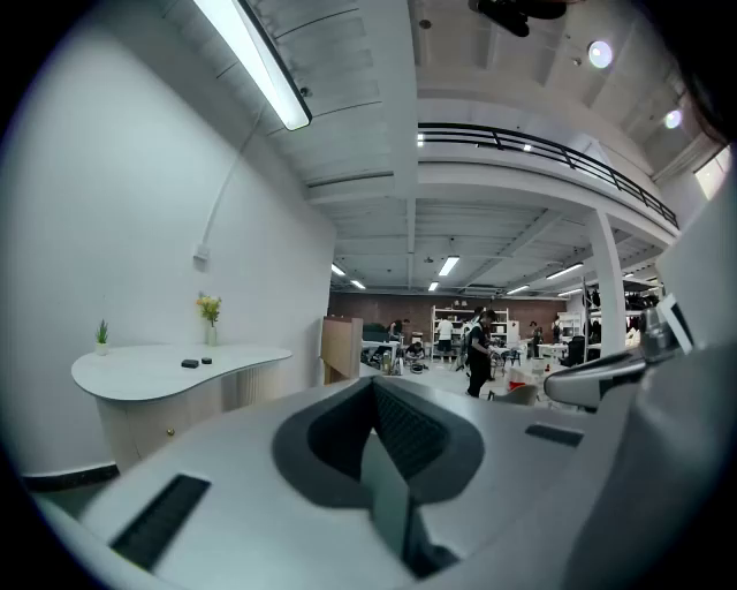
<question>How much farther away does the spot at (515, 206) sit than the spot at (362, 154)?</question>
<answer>1.1 ft</answer>
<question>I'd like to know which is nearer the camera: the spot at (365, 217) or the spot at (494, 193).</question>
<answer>the spot at (494, 193)</answer>
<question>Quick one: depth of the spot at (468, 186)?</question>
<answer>4.5 ft</answer>
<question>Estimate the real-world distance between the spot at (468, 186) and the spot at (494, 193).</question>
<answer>1.0 ft</answer>
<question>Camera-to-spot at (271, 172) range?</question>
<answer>4.2 ft</answer>
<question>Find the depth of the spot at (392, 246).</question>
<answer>11.0 ft</answer>
